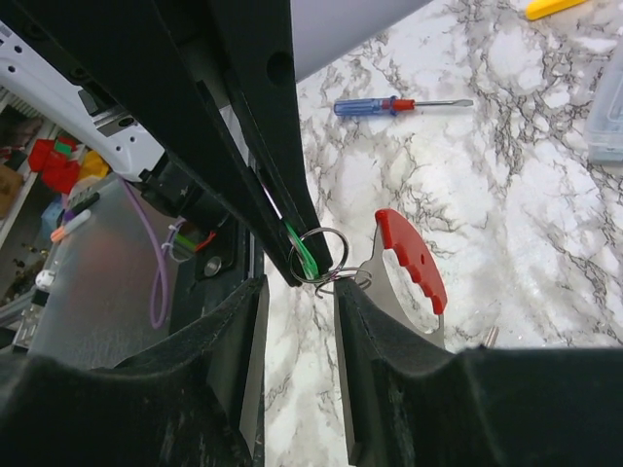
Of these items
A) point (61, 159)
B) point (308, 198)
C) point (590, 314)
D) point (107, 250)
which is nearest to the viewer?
point (308, 198)

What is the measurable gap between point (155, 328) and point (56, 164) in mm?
2213

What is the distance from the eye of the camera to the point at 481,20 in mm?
486

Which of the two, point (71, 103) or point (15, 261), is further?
point (15, 261)

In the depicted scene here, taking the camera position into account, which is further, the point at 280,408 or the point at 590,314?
the point at 280,408

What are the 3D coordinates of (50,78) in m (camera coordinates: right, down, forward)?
(-0.242, -0.145, 0.345)

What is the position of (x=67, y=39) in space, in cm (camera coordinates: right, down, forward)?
(-4.6, -3.7, 7.1)

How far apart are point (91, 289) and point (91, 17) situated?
72.6 centimetres

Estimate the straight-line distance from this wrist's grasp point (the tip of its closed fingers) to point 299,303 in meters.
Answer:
0.28

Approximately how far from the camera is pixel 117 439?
46mm

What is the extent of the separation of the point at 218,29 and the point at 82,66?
0.096ft

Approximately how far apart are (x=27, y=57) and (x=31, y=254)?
231.7 centimetres

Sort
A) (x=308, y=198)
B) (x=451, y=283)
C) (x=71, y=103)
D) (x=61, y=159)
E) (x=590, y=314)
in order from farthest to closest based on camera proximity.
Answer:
(x=61, y=159) > (x=71, y=103) > (x=451, y=283) > (x=590, y=314) > (x=308, y=198)

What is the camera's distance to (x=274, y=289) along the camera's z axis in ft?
1.47

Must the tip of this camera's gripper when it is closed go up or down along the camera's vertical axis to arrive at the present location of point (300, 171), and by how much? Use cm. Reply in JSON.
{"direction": "up", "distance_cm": 4.0}

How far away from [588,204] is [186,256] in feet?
1.63

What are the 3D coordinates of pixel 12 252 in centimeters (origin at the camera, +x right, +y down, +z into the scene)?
(-167.8, 9.0, 209.1)

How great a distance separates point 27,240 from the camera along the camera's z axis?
2175mm

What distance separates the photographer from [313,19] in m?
0.63

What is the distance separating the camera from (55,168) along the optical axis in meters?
2.23

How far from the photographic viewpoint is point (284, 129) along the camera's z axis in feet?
0.36

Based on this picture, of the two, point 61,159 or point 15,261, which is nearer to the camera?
point 15,261

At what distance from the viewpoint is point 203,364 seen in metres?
0.07

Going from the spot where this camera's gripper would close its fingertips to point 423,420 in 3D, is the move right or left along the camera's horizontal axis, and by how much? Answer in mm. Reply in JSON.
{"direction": "right", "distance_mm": 18}

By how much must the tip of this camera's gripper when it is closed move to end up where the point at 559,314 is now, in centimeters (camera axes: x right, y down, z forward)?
(18.8, 3.9, 13.2)

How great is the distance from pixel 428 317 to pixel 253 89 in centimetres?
28.4

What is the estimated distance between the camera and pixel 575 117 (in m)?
0.35
